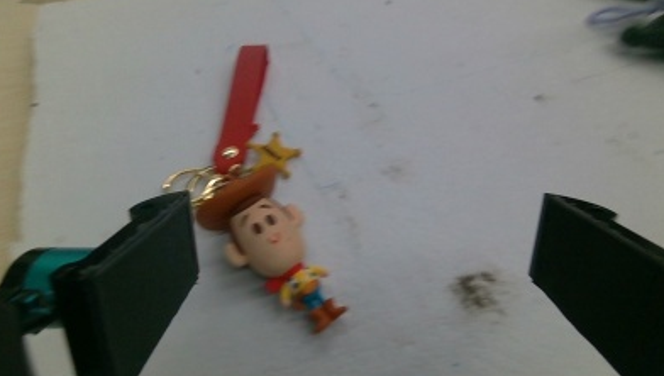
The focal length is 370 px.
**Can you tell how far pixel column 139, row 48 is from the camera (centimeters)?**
26.1

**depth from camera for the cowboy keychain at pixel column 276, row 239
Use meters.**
0.146

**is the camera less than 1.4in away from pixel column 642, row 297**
No.

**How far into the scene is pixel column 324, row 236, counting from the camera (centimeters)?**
17.4

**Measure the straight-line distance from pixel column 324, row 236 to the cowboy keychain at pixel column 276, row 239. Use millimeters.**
33

